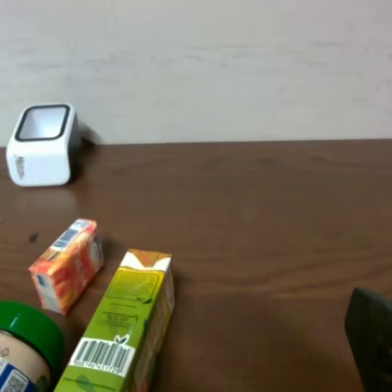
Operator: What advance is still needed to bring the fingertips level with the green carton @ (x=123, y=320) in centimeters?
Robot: 10.1
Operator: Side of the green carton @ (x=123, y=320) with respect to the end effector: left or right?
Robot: left
